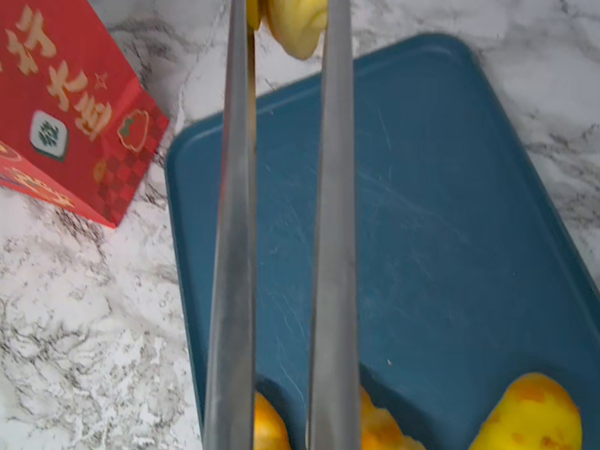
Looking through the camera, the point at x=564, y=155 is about 330 mm away.
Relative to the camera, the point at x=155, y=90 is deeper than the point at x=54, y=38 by 151 mm.
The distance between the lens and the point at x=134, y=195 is 396 mm.
